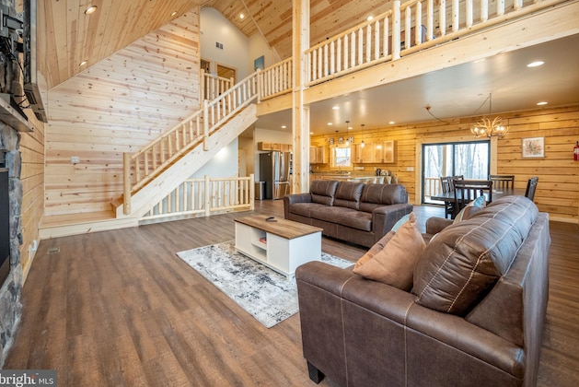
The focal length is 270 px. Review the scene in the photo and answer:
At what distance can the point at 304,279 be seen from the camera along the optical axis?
145 cm

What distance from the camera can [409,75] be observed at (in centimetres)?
386

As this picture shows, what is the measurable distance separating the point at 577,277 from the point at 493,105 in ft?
14.2

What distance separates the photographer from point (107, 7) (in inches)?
138

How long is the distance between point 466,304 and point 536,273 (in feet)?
1.49

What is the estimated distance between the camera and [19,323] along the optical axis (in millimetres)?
2026

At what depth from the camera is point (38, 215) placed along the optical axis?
4239 mm

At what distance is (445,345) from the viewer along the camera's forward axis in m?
0.96

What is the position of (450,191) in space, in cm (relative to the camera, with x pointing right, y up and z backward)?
(308, 4, -515)

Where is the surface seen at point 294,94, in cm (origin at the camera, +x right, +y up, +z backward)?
(9, 209, -567)

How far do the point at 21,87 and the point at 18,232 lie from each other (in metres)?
1.22

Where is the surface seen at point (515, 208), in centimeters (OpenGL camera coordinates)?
(135, -9, -161)

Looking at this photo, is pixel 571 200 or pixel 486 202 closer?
pixel 486 202

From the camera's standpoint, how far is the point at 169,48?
6.61 metres

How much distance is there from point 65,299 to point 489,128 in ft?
23.1

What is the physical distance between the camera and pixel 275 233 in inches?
116

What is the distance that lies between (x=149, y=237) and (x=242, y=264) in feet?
7.03

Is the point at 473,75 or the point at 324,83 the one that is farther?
the point at 324,83

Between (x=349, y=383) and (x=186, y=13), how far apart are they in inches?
328

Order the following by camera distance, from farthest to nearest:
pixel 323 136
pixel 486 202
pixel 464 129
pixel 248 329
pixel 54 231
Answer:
pixel 323 136, pixel 464 129, pixel 54 231, pixel 486 202, pixel 248 329

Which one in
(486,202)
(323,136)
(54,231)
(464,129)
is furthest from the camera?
(323,136)

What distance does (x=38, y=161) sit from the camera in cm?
429

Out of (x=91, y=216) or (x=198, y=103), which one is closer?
(x=91, y=216)
